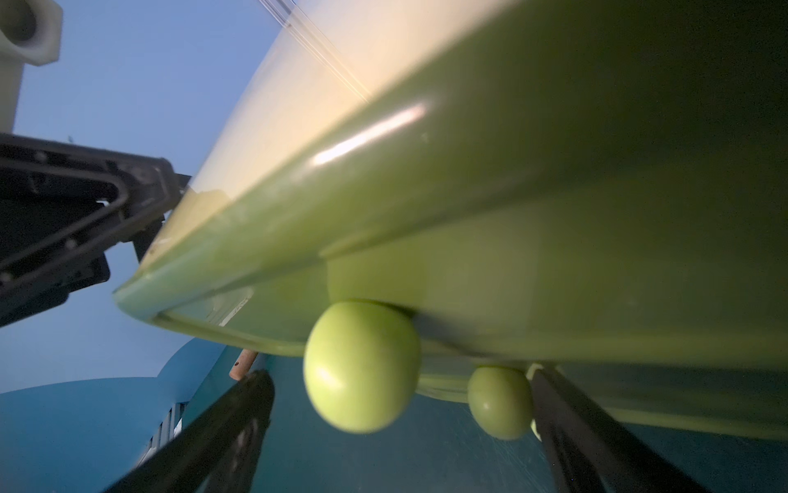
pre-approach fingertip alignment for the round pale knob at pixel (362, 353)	left 6 millimeters, up 46 millimeters
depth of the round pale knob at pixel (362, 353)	51 millimeters
